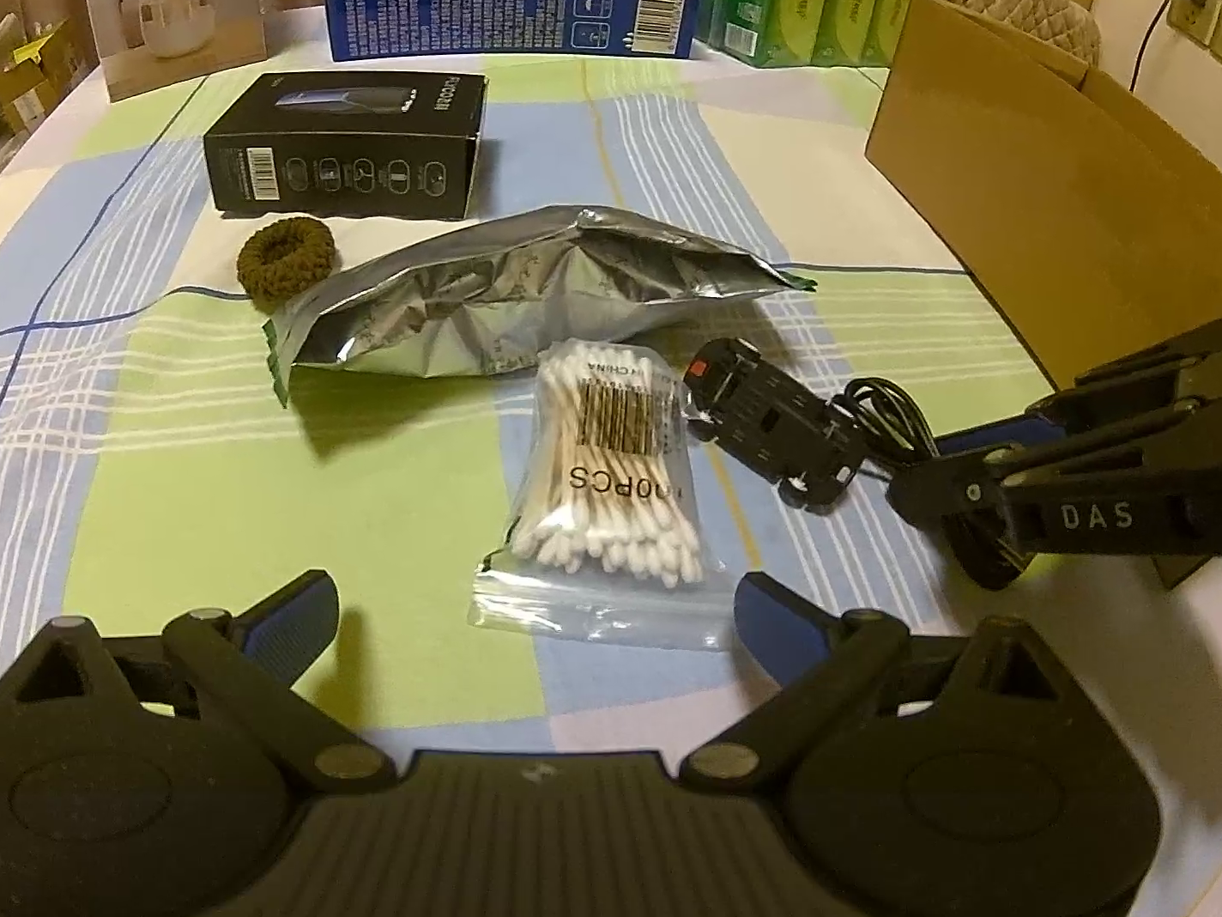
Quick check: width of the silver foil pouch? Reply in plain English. It's about 0.045 metres across.
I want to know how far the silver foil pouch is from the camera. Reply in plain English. That's 0.198 metres.
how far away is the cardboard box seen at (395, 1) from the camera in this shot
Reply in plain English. 0.377 metres from the camera.
